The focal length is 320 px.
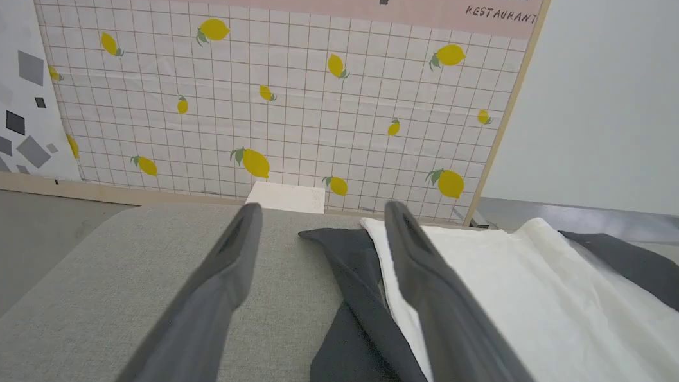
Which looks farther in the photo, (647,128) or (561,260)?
(647,128)

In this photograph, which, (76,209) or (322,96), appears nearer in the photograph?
(322,96)

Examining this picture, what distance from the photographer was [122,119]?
0.859 m

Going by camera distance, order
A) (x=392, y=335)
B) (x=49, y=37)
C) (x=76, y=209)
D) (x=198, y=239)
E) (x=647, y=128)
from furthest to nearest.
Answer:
(x=647, y=128)
(x=76, y=209)
(x=49, y=37)
(x=198, y=239)
(x=392, y=335)

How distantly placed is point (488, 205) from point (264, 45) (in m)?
0.968

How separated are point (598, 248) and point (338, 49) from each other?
66.0 cm

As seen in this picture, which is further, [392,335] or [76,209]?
[76,209]

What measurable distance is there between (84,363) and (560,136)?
133.3 centimetres

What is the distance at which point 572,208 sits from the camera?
4.108 ft

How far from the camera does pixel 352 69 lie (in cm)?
82.0

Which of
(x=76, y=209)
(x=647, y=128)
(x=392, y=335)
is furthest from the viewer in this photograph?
(x=647, y=128)

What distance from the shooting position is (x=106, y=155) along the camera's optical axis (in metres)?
0.913

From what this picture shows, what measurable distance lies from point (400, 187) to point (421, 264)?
2.972 feet

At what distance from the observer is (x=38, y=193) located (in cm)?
97.9

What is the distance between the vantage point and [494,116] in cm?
88.8

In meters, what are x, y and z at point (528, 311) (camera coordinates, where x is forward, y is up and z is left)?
(0.331, -0.121, -0.189)

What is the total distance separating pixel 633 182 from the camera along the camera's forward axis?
120.9 centimetres

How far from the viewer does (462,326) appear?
0.246 ft

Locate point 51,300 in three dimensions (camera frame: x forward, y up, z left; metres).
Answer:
(0.270, -0.106, 0.275)

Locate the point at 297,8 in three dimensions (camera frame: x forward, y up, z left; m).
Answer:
(0.748, 0.440, 0.101)

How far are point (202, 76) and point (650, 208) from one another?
5.442 feet

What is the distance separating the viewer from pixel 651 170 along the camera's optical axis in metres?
1.187

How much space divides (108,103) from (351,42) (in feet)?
2.283
